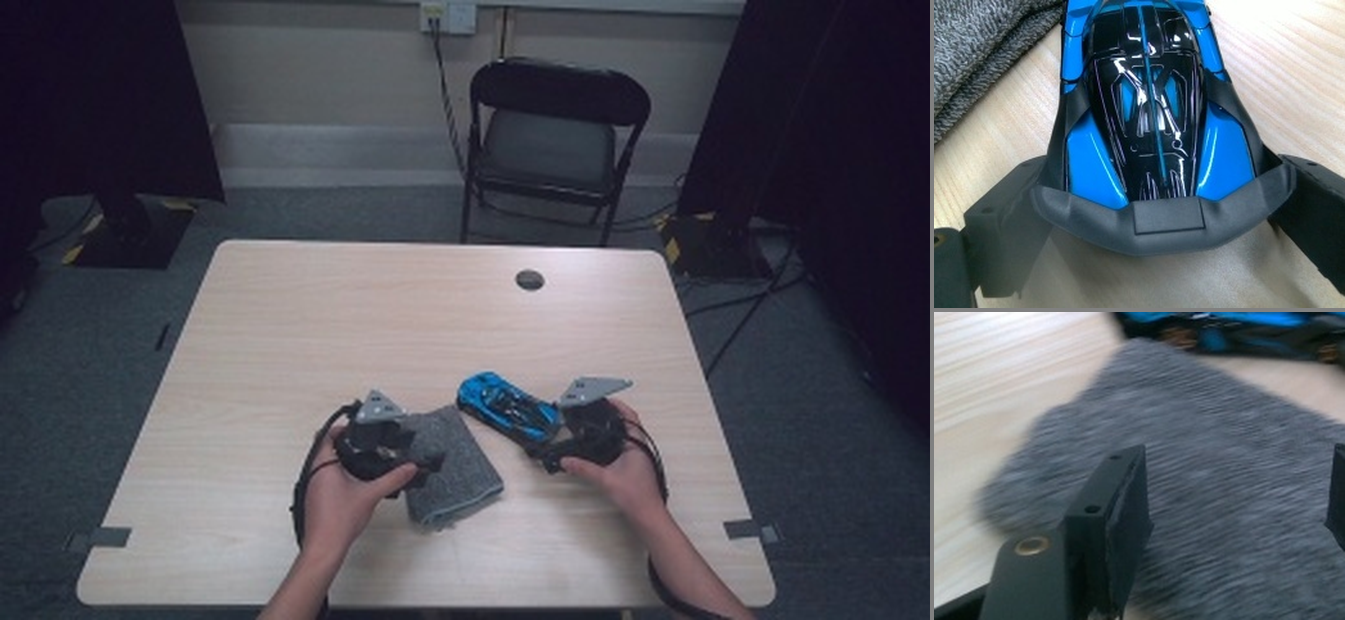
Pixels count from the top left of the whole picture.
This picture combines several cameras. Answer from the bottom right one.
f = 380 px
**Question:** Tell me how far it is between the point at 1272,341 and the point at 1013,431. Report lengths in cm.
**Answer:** Estimated: 13.1 centimeters.

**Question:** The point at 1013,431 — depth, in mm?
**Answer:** It's about 165 millimeters away.

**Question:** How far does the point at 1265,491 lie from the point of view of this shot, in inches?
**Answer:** Approximately 5.9 inches.

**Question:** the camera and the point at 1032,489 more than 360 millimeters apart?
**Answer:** Nope.

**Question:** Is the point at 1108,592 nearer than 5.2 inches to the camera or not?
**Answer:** Yep.

